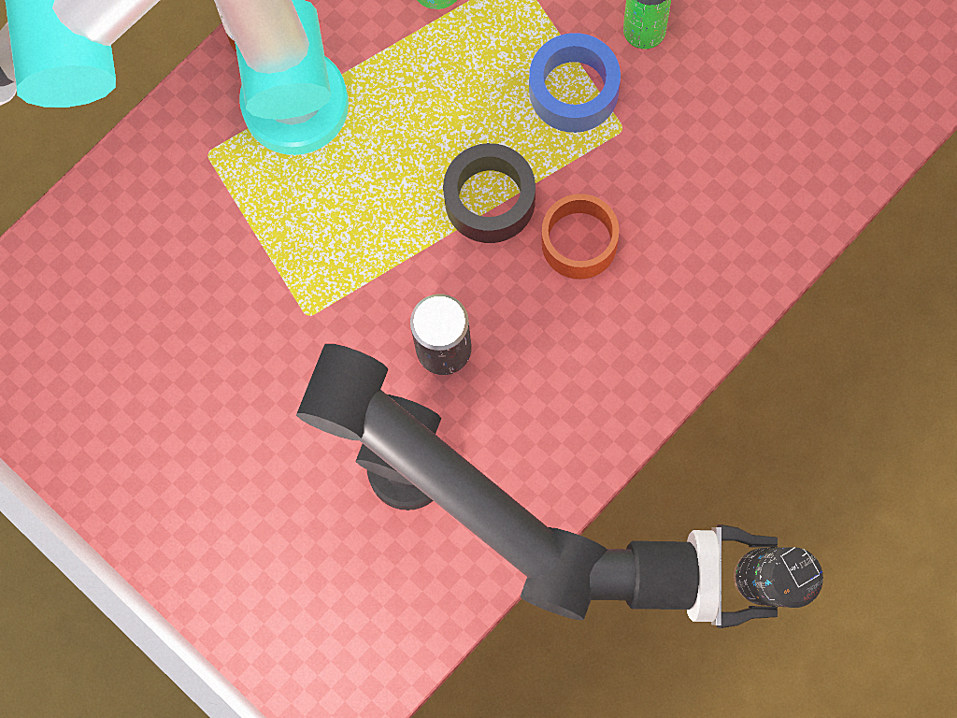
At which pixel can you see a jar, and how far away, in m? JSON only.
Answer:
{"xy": [778, 577], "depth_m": 1.972}

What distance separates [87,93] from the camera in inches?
76.78

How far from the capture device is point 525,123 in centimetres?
234.9

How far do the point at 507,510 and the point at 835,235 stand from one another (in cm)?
60.4

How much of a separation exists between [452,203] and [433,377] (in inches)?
8.16

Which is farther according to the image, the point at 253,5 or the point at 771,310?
the point at 771,310

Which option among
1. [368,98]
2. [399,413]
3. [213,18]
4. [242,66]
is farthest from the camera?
[213,18]

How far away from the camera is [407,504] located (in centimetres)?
220.1

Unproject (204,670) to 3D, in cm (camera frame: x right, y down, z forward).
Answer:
(-27.7, 31.5, 193.9)

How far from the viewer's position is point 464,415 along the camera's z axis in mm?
2259

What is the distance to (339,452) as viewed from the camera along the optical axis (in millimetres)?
2251

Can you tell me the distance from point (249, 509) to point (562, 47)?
26.38 inches

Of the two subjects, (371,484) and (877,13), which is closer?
(371,484)

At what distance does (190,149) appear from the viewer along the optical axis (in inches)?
92.63

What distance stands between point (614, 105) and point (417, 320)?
39.4 centimetres

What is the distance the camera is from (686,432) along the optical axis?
293.0 cm

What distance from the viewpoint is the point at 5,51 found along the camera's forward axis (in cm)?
195.7

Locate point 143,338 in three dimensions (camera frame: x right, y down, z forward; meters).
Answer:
(-0.400, -0.024, 2.293)
